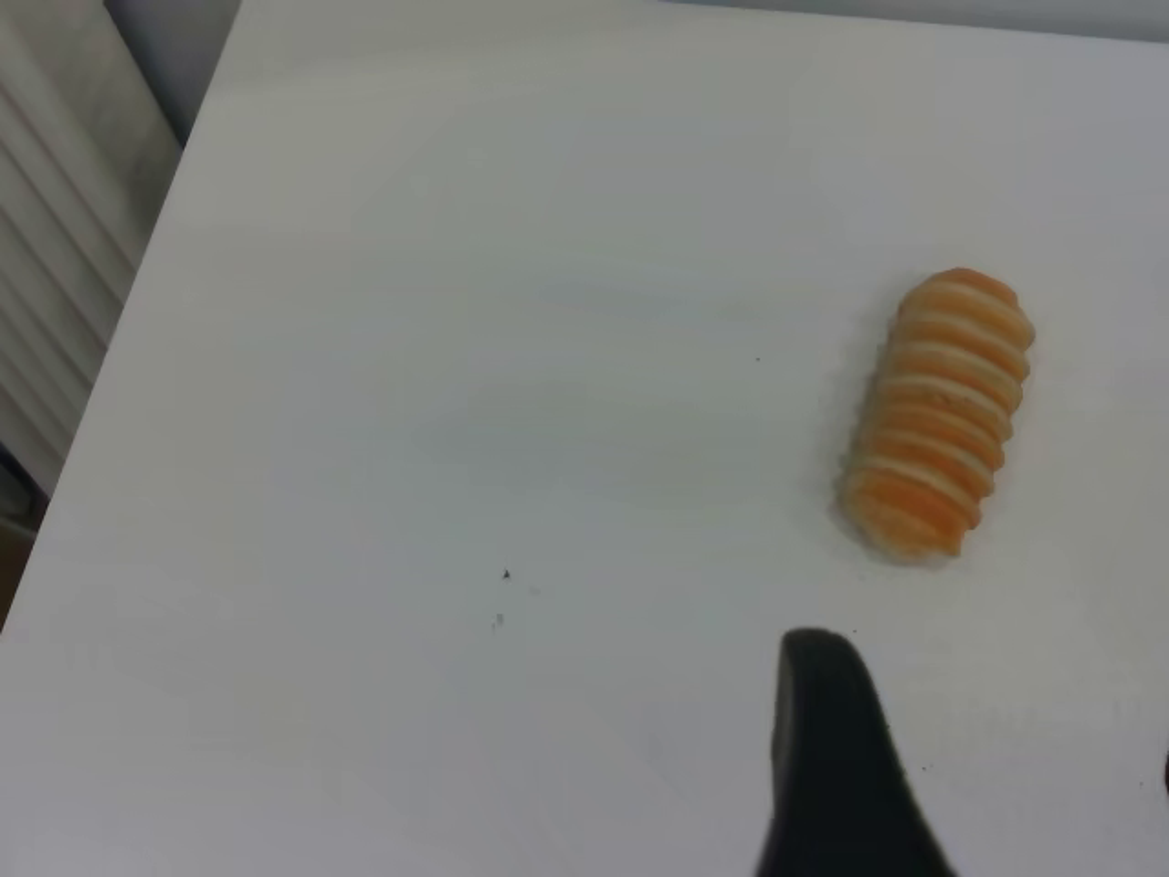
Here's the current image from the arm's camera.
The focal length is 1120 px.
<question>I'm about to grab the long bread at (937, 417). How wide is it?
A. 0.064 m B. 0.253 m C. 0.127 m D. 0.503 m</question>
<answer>A</answer>
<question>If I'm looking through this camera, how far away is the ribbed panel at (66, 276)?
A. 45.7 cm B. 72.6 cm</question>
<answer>B</answer>
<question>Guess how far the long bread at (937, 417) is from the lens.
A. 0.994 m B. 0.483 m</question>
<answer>B</answer>
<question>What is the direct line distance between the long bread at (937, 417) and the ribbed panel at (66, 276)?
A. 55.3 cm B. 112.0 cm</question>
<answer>A</answer>
